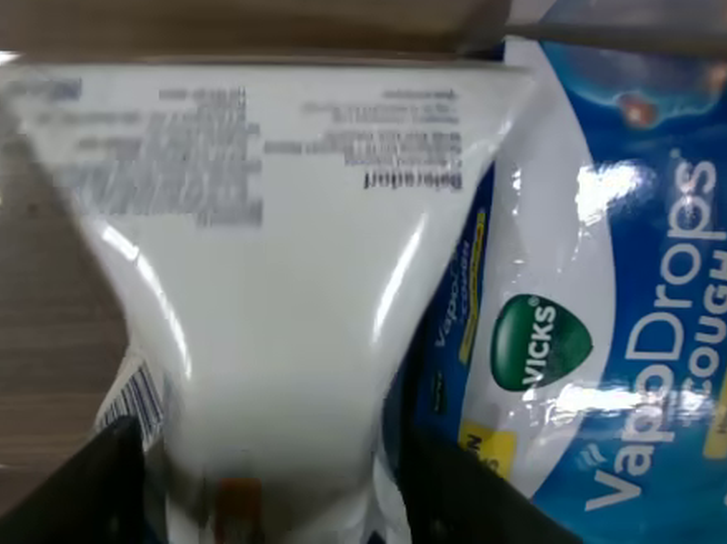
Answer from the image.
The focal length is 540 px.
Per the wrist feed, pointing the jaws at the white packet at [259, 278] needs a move up.
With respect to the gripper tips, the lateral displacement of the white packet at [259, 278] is 0.4 centimetres left.
